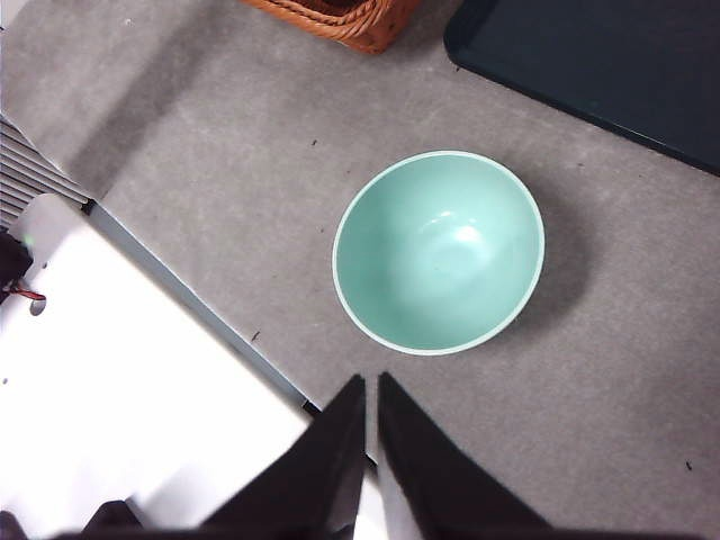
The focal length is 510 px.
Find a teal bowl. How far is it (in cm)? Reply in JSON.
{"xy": [439, 253], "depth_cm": 33.7}
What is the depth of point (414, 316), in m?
0.32
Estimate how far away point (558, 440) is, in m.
0.28
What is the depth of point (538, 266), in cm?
25.9
